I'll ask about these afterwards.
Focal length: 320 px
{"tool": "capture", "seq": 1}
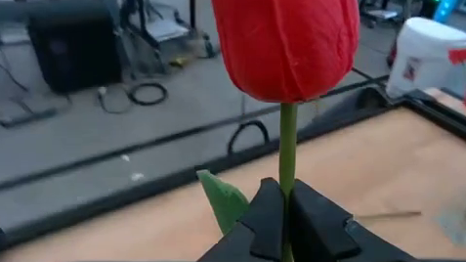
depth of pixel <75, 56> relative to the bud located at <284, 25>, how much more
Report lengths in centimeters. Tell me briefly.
Looks like 232.6 cm.
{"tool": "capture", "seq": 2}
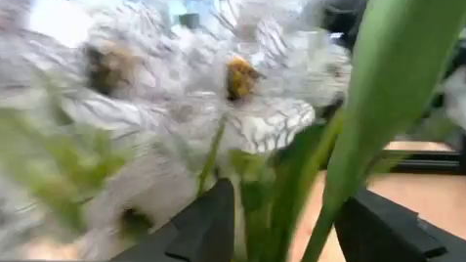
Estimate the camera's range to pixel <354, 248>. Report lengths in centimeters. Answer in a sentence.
I'd estimate 8.4 cm.
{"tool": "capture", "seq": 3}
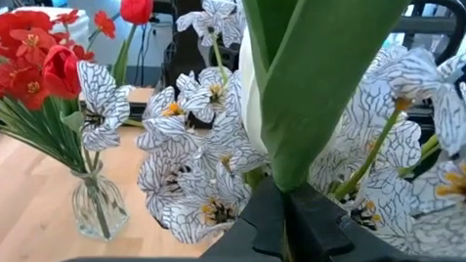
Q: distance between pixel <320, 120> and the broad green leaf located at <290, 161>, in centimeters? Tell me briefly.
Approximately 1.6 cm.
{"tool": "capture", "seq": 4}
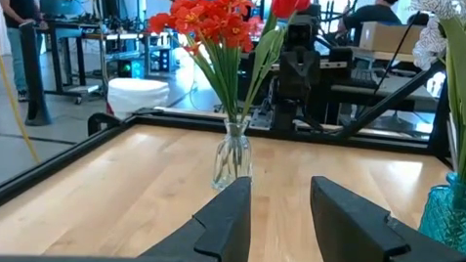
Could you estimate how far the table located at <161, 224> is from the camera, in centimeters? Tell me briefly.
Around 41.3 cm.
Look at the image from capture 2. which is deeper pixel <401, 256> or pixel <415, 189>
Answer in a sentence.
Pixel <415, 189> sits farther back.
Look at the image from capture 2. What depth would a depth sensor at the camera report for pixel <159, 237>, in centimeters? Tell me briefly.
6.6 cm.
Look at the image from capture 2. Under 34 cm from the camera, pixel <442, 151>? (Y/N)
N.
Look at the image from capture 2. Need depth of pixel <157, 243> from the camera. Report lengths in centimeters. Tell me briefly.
6.3 cm from the camera.
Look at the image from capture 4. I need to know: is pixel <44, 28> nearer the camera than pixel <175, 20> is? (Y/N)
N.
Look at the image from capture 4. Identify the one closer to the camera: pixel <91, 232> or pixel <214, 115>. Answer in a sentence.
Pretty sure it's pixel <91, 232>.
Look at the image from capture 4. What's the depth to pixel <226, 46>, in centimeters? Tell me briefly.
Estimated at 41.8 cm.
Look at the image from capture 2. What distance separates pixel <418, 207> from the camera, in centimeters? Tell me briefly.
Maybe 51.7 cm.
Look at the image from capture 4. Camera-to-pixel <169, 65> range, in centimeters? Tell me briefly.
About 590.8 cm from the camera.
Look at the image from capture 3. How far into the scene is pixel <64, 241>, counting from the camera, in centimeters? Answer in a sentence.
The depth is 45.2 cm.
